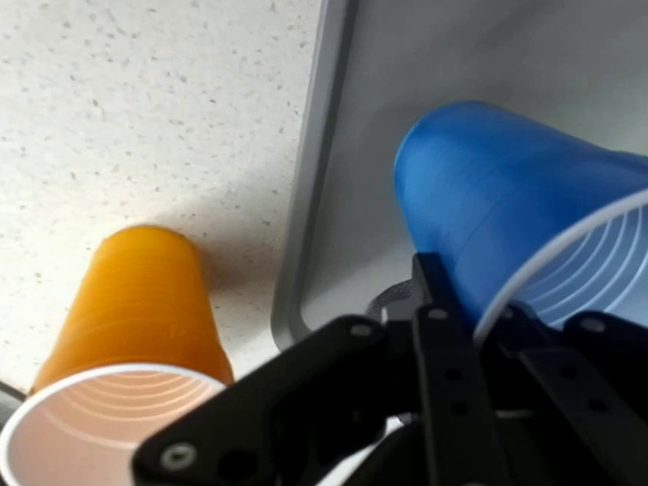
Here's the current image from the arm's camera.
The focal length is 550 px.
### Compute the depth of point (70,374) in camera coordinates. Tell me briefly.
From where the picture was taken, point (70,374) is about 7.5 in away.

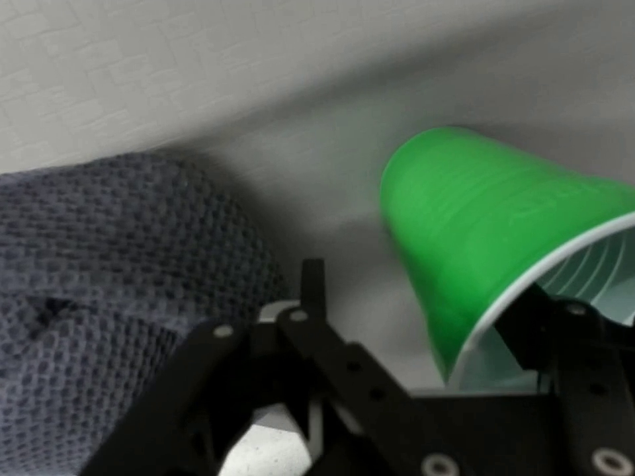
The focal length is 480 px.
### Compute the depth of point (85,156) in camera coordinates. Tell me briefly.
From where the picture was taken, point (85,156) is about 7.6 in away.

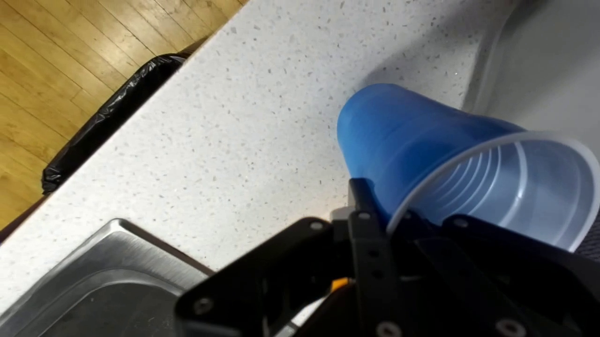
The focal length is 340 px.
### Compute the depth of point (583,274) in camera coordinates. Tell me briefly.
From where the picture was taken, point (583,274) is about 3.7 in away.

